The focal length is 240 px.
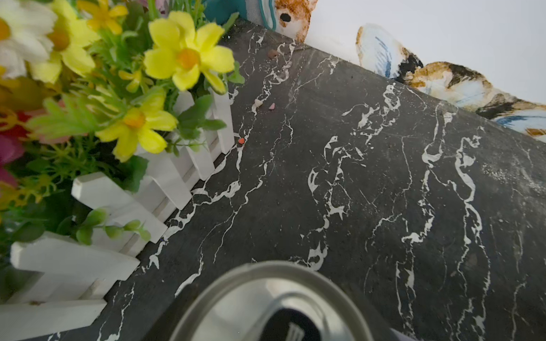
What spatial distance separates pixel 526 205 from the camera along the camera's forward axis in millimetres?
274

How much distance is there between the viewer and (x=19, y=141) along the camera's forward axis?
0.091 meters

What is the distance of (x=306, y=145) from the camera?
0.286 meters

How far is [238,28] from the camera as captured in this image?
1.206 feet

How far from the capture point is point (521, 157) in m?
0.301

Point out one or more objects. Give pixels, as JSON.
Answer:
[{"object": "silver can", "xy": [270, 328]}]

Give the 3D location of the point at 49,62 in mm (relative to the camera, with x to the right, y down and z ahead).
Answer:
(-87, -39, 90)

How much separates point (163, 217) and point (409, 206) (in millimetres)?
257

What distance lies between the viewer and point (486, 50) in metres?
0.289

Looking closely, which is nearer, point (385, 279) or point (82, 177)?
point (82, 177)

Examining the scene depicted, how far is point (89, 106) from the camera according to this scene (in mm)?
92

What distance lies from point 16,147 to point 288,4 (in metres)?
0.368

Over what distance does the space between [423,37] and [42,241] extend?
1.362ft

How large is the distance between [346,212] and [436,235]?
9.7cm

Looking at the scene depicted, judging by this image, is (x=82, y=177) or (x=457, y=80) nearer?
(x=82, y=177)

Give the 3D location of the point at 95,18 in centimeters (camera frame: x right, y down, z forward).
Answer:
(-6.5, -5.2, 8.4)

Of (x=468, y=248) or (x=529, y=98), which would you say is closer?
(x=468, y=248)

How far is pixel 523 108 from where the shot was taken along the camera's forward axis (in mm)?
320
